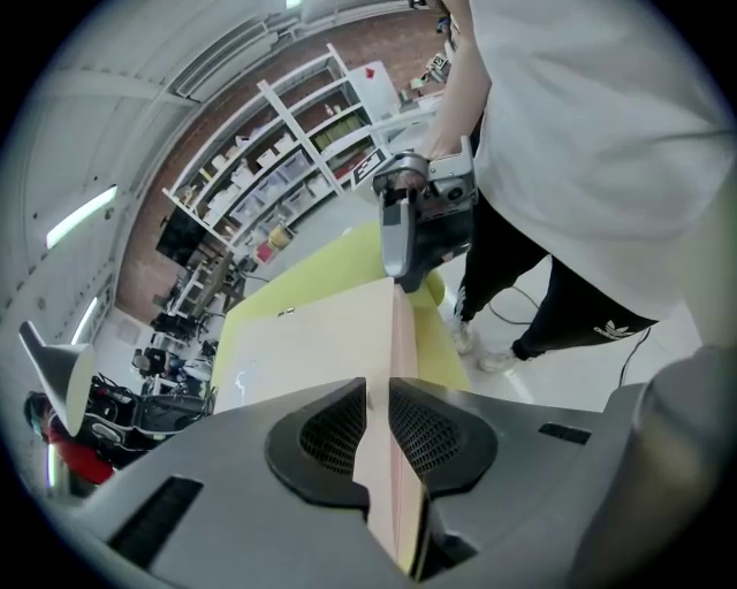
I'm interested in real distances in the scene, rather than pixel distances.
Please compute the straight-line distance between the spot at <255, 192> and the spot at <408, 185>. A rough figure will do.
123 inches.

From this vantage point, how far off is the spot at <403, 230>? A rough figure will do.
7 inches.

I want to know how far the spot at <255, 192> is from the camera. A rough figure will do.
86 inches.

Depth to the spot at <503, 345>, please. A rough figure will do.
35 inches.

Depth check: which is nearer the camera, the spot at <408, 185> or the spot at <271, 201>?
The spot at <408, 185>.

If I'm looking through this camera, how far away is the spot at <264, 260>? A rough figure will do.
100 inches.

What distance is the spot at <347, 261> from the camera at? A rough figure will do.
14 inches.

